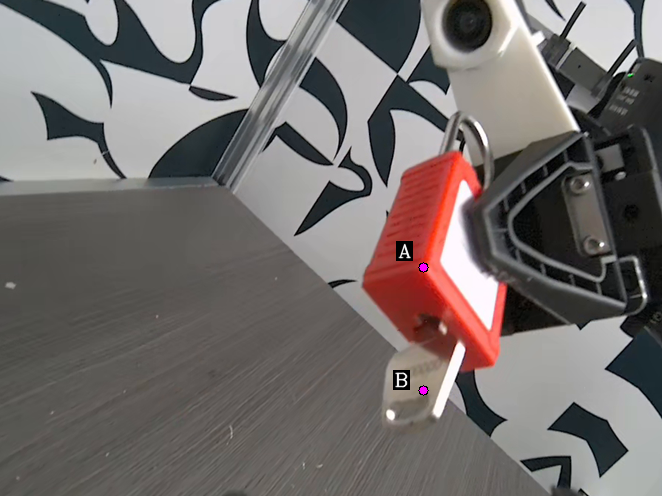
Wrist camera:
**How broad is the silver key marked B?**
around 17mm

